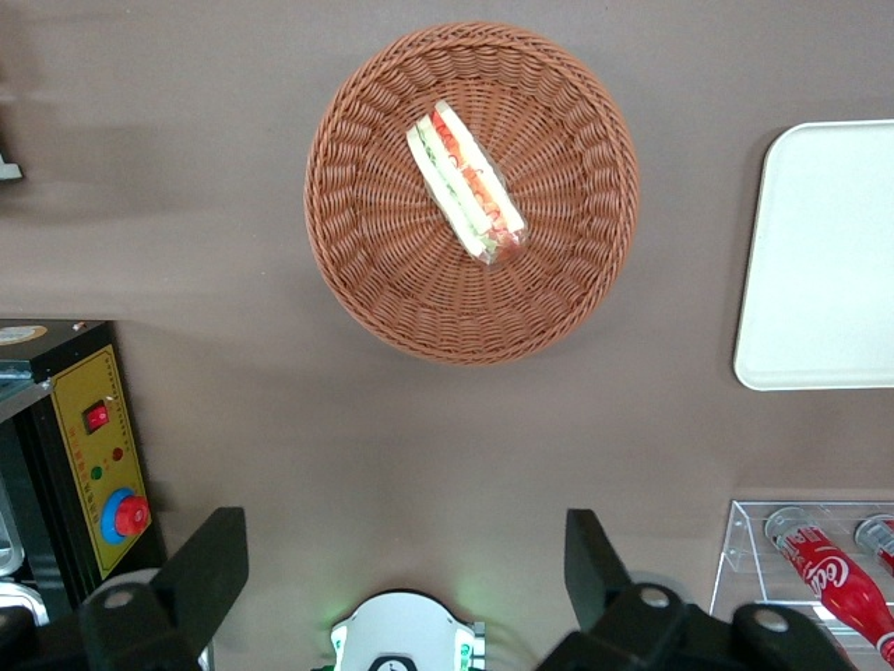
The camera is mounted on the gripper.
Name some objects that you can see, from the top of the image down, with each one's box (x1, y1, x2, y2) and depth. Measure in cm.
1. brown wicker basket: [305, 22, 638, 365]; 49.2 cm
2. wrapped sandwich: [406, 101, 528, 266]; 42.4 cm
3. white tray: [735, 120, 894, 390]; 55.2 cm
4. black and yellow machine: [0, 319, 166, 619]; 53.1 cm
5. clear plastic container: [710, 498, 894, 671]; 66.4 cm
6. red soda bottle: [765, 507, 894, 667]; 52.1 cm

